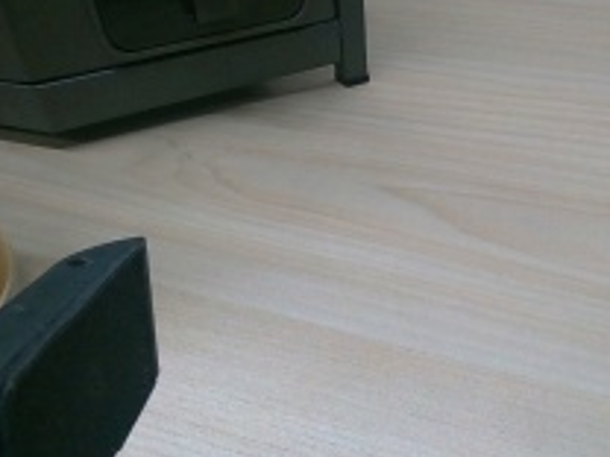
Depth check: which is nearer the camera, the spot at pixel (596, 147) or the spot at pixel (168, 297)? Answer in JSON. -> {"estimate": "spot at pixel (168, 297)"}
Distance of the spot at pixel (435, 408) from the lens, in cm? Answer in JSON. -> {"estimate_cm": 10.8}
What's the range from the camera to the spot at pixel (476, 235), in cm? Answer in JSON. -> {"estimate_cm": 14.5}
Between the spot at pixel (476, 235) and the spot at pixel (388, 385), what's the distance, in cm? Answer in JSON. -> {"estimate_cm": 4.9}
